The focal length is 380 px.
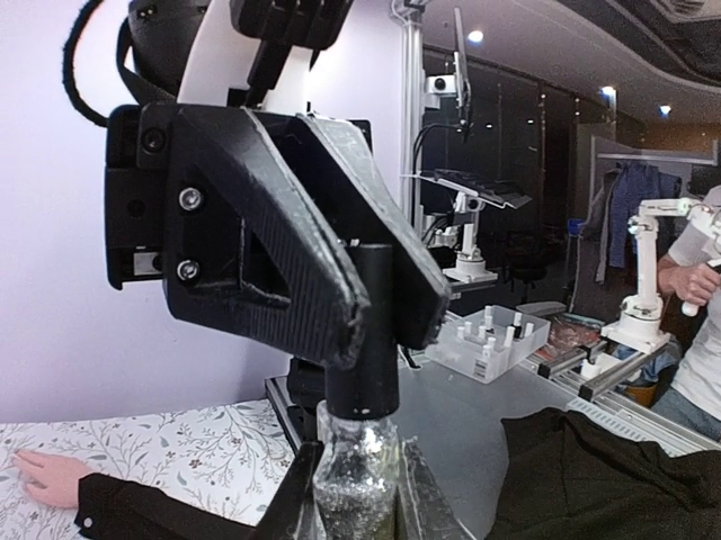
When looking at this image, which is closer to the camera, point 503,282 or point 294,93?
point 294,93

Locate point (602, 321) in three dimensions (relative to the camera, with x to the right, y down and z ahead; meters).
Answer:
(1.000, 0.230, 1.335)

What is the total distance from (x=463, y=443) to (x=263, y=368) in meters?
0.392

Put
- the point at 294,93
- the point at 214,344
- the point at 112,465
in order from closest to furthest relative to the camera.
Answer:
the point at 294,93
the point at 112,465
the point at 214,344

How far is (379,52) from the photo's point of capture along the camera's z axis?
659mm

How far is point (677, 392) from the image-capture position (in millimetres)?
664

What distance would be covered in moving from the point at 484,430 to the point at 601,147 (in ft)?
11.550

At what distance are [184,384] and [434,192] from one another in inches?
23.93

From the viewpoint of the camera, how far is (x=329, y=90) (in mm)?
639

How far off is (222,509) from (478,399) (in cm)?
45.8

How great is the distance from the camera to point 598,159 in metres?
3.034

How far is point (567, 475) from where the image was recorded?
408 mm

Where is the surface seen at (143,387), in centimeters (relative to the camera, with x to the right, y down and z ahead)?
(-38.9, 22.5, 60.4)

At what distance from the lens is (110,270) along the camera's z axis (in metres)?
0.112

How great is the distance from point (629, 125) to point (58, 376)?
19.882ft

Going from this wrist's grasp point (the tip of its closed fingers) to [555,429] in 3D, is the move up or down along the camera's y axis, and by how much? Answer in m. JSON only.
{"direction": "down", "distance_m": 0.196}

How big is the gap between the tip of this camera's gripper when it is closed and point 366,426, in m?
0.029

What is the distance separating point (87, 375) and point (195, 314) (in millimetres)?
653

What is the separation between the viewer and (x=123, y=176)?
9.7 centimetres

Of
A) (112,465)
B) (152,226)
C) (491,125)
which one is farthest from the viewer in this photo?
(491,125)

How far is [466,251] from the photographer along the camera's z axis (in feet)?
4.423

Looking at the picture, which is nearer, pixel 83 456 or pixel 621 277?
pixel 83 456

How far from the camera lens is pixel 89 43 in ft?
1.471

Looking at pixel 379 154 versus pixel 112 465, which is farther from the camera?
pixel 379 154

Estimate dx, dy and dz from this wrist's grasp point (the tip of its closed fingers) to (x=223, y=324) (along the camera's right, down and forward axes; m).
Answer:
(-0.035, -0.036, 0.002)

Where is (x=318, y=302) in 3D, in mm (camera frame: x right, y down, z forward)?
(-7, 6, 66)

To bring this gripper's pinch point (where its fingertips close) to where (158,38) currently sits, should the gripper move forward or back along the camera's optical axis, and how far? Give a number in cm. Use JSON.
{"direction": "forward", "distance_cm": 5.0}
